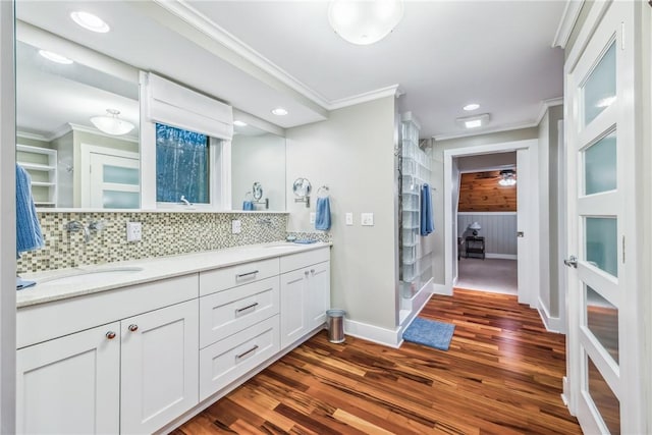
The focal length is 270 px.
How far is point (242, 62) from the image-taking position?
1862 millimetres

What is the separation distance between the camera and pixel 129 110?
5.87ft

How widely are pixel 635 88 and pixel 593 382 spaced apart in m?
1.38

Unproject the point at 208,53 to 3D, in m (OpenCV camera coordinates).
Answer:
(-0.73, -1.01, 1.65)

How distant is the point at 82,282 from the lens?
1.31 meters

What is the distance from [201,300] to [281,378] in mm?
891

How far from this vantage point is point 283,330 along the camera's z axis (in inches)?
85.0

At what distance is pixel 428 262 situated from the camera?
3.82 meters

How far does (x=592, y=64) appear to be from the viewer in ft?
4.09

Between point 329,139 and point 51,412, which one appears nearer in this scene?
point 51,412

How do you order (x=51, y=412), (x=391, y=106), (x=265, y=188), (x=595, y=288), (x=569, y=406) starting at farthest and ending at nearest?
(x=265, y=188) > (x=391, y=106) > (x=569, y=406) > (x=595, y=288) > (x=51, y=412)

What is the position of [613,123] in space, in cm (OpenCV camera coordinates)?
(112, -37, 105)

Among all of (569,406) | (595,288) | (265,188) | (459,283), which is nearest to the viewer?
(595,288)

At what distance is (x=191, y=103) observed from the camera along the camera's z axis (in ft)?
6.82

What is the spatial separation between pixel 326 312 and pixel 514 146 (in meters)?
3.13

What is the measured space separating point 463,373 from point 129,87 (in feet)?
10.2

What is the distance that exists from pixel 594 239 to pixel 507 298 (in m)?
2.86

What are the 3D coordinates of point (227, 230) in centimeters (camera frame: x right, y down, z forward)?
(-89, 12, 243)

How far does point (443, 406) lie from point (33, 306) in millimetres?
2095

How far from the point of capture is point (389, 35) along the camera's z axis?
1691 mm

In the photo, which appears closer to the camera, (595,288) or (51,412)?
(51,412)

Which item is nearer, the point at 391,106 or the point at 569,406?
the point at 569,406

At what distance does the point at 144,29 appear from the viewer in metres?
1.43
